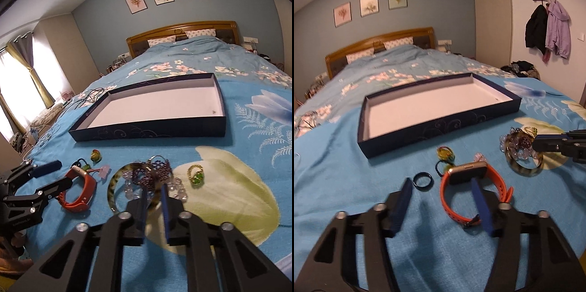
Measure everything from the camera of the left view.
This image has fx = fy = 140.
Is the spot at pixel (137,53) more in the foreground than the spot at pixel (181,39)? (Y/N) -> N
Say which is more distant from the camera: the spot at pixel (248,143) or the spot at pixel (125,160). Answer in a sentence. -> My answer is the spot at pixel (125,160).
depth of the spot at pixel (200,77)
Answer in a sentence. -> The camera is 27.1 cm from the spot at pixel (200,77).
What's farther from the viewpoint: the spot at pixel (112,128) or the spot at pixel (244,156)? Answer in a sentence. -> The spot at pixel (112,128) is the more distant one.
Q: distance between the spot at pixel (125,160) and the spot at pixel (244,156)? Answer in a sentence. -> I'd say 15.4 cm.
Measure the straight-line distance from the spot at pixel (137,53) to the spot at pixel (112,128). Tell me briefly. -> 236.6 cm or so.
